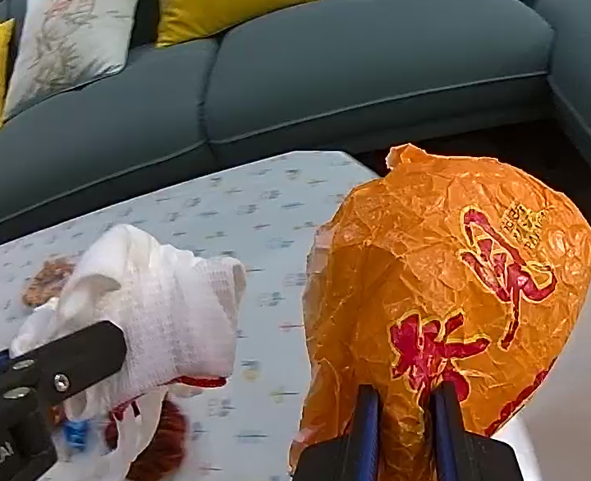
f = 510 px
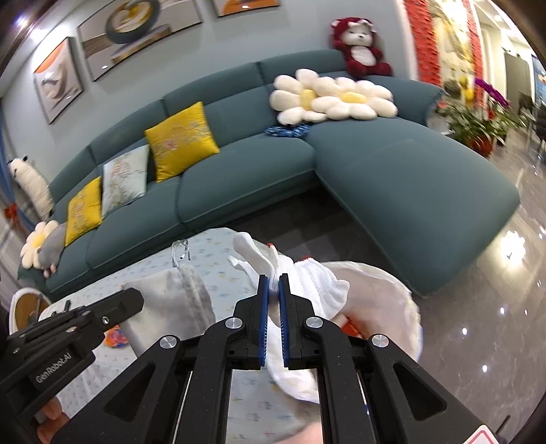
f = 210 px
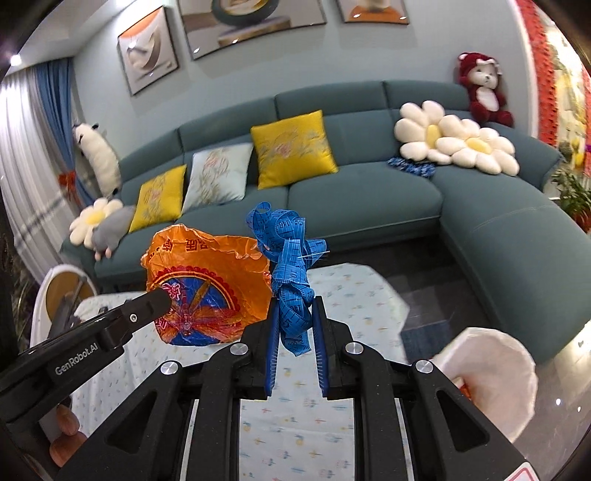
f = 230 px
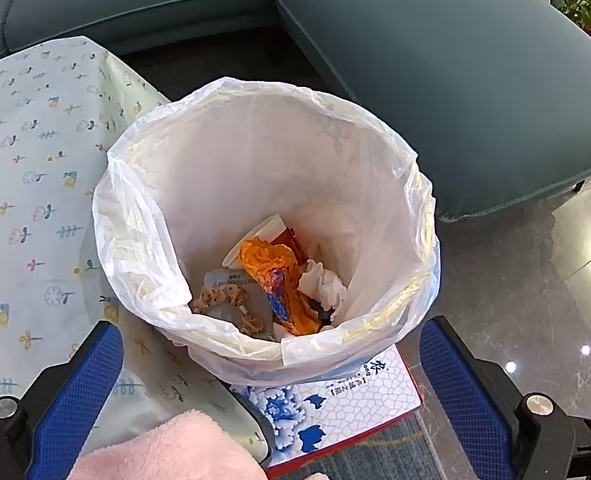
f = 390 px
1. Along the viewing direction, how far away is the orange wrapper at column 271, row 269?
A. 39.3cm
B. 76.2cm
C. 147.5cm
A
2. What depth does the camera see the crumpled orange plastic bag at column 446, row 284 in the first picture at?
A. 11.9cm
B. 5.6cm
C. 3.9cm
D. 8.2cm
A
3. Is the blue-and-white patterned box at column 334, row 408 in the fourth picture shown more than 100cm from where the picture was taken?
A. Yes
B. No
B
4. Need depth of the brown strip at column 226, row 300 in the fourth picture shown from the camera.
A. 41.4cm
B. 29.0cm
A
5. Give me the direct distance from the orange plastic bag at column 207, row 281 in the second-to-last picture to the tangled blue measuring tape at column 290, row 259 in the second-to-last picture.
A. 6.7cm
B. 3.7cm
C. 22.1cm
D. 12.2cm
A
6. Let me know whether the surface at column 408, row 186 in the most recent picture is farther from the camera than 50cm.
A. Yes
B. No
B
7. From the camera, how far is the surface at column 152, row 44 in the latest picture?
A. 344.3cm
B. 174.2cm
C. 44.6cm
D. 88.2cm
D
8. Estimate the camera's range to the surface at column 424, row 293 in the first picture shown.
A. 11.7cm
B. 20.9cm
A
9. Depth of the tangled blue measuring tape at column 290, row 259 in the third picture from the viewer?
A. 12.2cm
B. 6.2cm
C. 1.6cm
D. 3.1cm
A
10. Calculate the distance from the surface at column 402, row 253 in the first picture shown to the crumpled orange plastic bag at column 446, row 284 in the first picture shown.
1.3cm
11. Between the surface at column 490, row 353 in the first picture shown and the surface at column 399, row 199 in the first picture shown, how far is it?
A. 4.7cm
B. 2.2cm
A
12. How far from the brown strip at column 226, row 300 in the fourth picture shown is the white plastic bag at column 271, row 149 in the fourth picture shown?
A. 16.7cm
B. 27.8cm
A
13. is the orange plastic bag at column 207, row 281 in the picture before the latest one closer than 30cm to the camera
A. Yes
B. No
A
